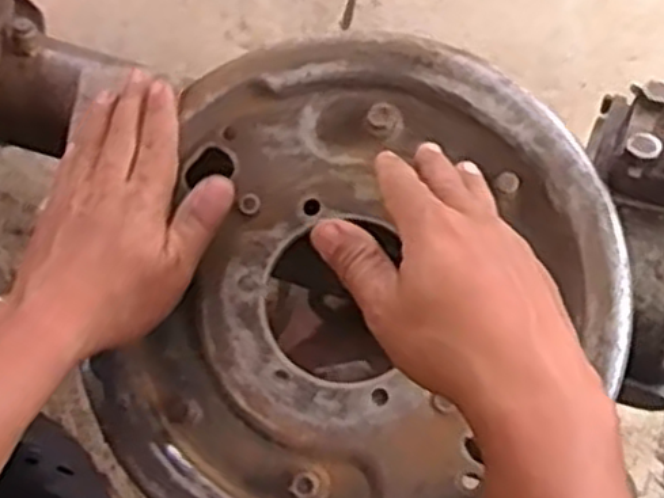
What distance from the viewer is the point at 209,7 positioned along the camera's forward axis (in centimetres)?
98.6

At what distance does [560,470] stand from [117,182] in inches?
11.14

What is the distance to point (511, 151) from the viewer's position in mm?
506

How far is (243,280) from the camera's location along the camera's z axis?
0.520 meters

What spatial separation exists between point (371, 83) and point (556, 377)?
0.794 ft

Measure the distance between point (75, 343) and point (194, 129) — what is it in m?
0.151

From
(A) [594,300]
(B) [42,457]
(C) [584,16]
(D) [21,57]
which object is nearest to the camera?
(A) [594,300]

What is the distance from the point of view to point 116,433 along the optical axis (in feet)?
1.613

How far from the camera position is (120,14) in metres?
0.980

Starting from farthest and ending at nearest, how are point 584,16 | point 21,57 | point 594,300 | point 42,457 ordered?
point 584,16 > point 42,457 > point 21,57 > point 594,300

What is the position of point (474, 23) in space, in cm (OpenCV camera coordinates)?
(14.9, -23.4, 97.2)

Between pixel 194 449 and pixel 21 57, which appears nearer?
pixel 194 449

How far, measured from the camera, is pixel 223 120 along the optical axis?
0.533 metres

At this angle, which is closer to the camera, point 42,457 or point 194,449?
point 194,449

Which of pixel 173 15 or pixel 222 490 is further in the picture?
pixel 173 15

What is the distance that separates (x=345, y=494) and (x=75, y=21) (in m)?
0.671

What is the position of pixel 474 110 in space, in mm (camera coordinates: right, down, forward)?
(79, -76, 511)

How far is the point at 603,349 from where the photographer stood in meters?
0.478

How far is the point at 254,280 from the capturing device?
20.50 inches

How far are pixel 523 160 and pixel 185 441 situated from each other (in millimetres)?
242

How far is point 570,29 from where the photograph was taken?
0.962 m

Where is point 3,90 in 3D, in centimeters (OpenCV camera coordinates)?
(-20.7, -9.9, 58.5)

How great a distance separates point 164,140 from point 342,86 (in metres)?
0.106
